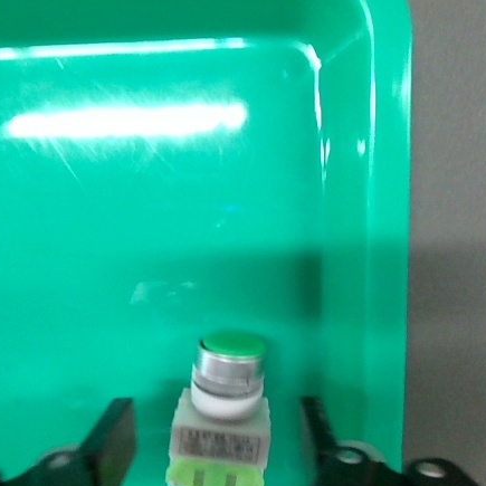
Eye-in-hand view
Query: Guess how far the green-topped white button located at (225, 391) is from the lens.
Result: approx. 158 mm
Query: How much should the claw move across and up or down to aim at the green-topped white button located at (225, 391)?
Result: right 3 mm, up 19 mm
